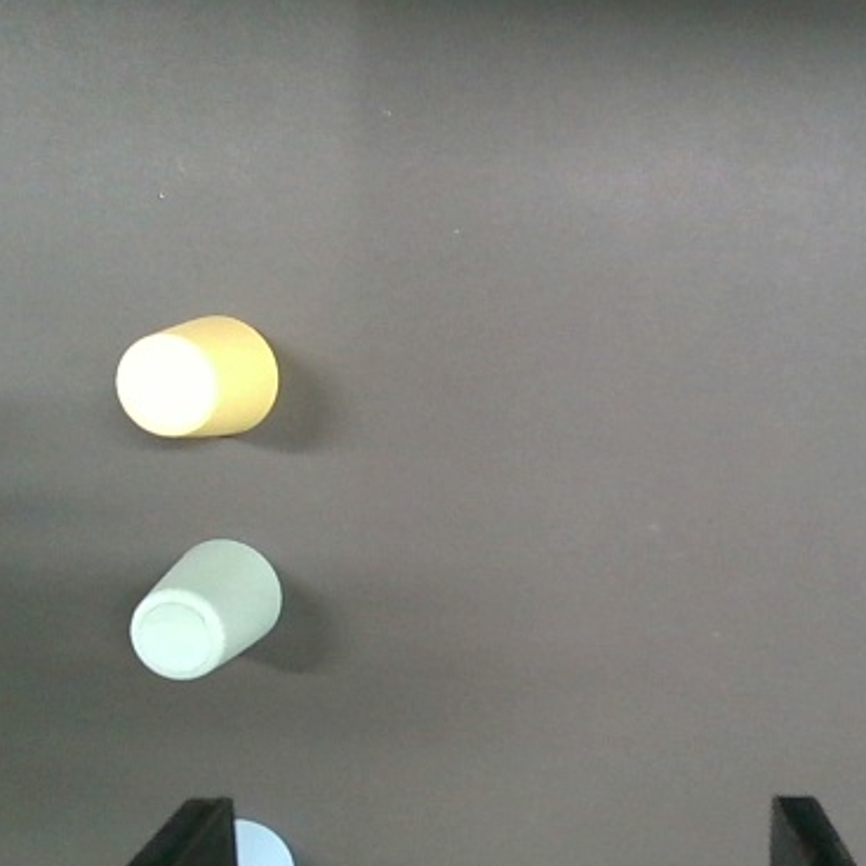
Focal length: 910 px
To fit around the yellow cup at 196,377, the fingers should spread 0.063 metres.
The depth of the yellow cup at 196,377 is 0.485 metres.
